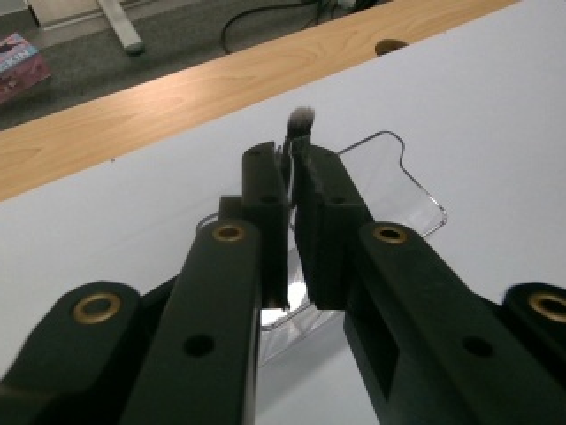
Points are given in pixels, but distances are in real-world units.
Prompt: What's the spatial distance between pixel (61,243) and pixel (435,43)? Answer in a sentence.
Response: Going straight from pixel (61,243) to pixel (435,43) covers 438 millimeters.

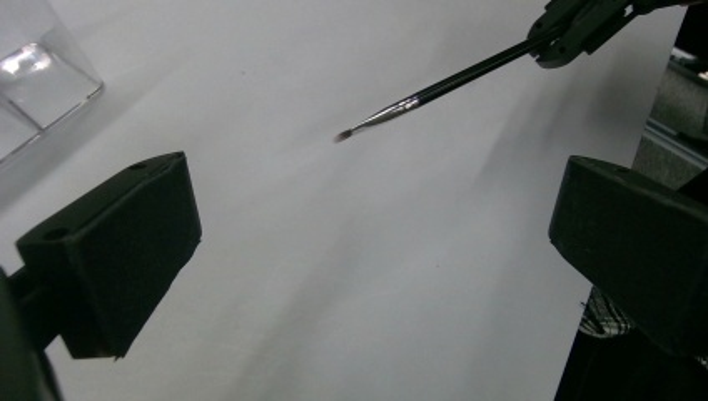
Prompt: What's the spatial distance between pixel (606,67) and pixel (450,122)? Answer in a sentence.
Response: Going straight from pixel (606,67) to pixel (450,122) covers 158 millimeters.

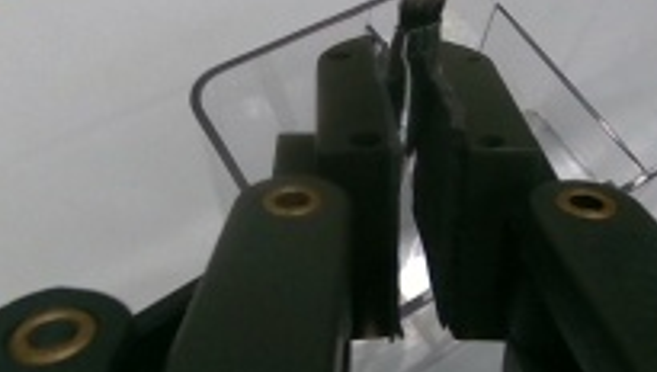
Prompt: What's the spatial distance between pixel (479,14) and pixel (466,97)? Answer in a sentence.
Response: Going straight from pixel (479,14) to pixel (466,97) covers 82 millimeters.

